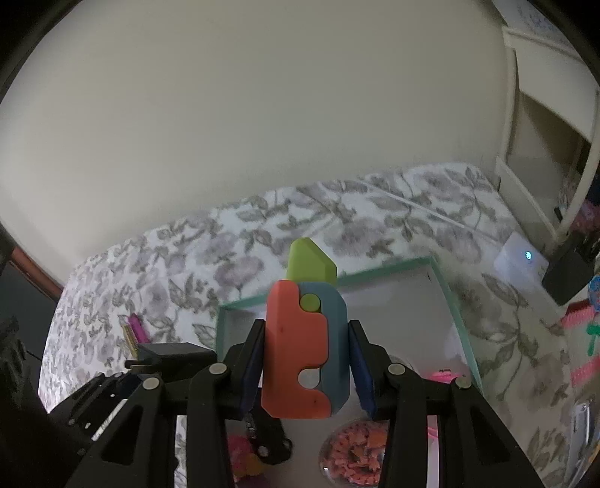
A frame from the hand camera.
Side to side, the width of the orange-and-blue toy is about 4.1 cm.
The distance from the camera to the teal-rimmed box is 22.4 cm.
